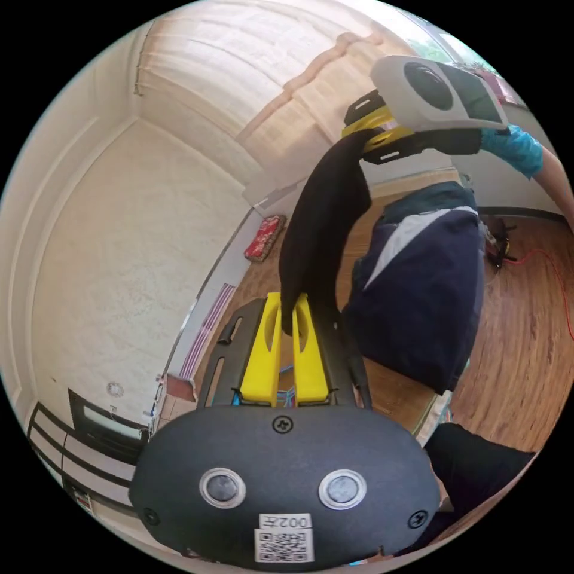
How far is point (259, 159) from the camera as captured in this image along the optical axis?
1.310 meters

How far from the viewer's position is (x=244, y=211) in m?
2.004

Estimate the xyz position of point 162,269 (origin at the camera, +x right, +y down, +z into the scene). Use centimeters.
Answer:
(-138.0, -24.3, 153.2)

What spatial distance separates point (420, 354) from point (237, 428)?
0.414 metres

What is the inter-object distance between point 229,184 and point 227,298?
145.0 centimetres

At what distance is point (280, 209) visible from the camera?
1833mm

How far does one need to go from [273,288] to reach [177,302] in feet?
3.876

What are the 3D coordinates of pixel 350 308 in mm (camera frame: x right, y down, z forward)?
(182, 48, 485)

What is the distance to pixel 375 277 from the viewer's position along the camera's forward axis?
0.425 meters

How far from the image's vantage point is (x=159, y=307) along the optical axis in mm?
1546

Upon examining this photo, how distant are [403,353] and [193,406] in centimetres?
206.0

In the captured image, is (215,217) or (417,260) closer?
(417,260)

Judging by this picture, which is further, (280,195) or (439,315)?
(280,195)

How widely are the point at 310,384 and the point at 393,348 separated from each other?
39.5 cm

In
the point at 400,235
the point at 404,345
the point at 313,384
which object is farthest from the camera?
the point at 400,235

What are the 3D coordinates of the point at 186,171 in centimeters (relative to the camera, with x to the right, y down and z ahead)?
(-120.7, -141.4, 146.8)

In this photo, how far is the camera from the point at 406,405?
1.332ft

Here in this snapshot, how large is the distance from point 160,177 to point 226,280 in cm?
150.7

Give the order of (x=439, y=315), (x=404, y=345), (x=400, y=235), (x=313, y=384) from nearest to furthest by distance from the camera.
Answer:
1. (x=313, y=384)
2. (x=439, y=315)
3. (x=404, y=345)
4. (x=400, y=235)

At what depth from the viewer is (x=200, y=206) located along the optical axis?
5.461 feet

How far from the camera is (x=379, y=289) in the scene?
0.401 m

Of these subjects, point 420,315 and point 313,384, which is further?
point 420,315

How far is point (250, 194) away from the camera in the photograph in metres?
1.876
